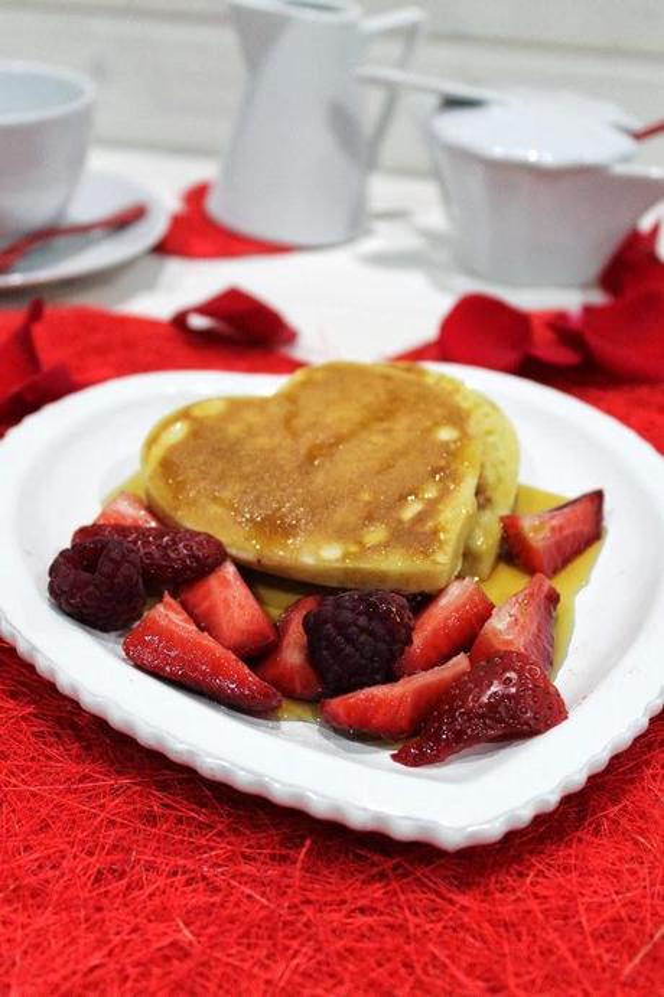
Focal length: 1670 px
Estimate the physical length of the sliced strawberry @ <487, 710> from the picture.
Options: 6.3 cm | 1.4 cm | 2.3 cm | 3.8 cm
Answer: 3.8 cm
How far off is the heart-shaped pancake @ <339, 476> from whoever took this picture?
Options: 42.6 cm | 29.1 cm
Answer: 42.6 cm
Longest side of the heart-shaped pancake @ <339, 476> — how long?
Options: 19.6 cm | 9.6 cm | 13.7 cm
Answer: 9.6 cm
Camera-to-sliced strawberry @ <487, 710> range?
Options: 36.2 cm | 78.3 cm | 16.7 cm
Answer: 36.2 cm
How long would a straight line from the sliced strawberry @ <487, 710> to the heart-shaped pancake @ <339, 476> be?
Options: 1.4 cm | 8.8 cm | 4.7 cm | 2.6 cm
Answer: 8.8 cm
